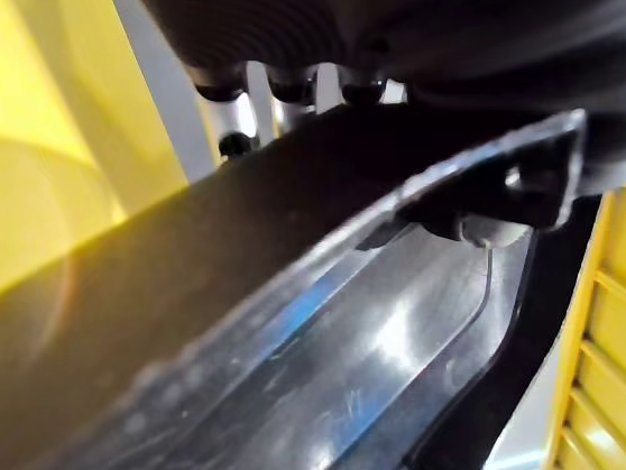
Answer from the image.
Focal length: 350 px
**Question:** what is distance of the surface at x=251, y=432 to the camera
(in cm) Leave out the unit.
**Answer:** 16

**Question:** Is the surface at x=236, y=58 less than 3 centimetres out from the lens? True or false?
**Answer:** false

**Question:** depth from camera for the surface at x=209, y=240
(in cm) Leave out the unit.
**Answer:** 6

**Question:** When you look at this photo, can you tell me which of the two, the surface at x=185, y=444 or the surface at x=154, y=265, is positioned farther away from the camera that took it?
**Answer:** surface at x=185, y=444

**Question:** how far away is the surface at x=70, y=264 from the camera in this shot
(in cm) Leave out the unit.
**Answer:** 6

